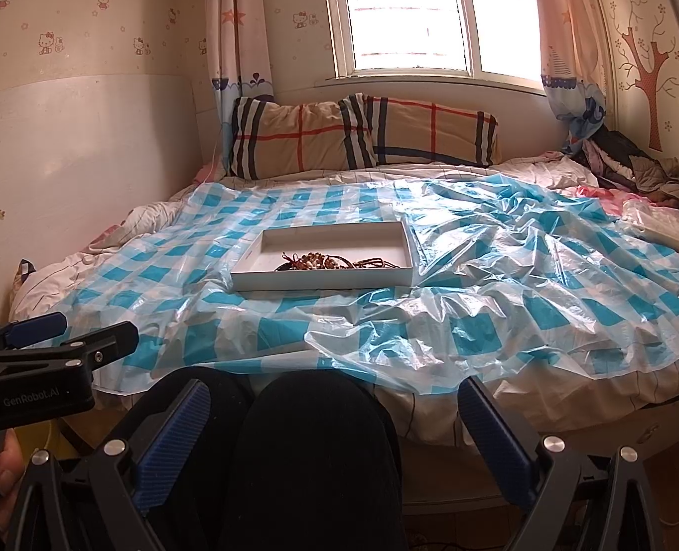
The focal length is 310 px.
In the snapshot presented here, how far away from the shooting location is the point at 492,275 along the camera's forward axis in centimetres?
42.9

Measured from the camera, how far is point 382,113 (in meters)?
1.20

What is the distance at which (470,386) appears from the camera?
100 millimetres

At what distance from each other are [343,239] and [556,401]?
1.593ft

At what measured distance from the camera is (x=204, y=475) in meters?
0.19

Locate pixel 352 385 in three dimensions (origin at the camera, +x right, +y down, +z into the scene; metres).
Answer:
(0.012, 0.097, 0.258)

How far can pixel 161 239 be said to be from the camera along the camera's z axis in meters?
0.76

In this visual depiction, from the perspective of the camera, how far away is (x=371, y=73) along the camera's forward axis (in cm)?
130.2

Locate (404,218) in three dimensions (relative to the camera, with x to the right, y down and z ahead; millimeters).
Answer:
(147, -129, 674)

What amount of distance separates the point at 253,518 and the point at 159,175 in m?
1.39

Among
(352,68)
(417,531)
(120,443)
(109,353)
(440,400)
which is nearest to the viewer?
(120,443)

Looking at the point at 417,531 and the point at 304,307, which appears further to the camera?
the point at 417,531

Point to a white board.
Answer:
[67,162]

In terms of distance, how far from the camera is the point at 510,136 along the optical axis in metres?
1.21

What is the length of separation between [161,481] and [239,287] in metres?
0.45

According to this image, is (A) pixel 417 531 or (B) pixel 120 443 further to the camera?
(A) pixel 417 531

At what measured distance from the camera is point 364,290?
0.46m

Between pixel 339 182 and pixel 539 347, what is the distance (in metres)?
0.98
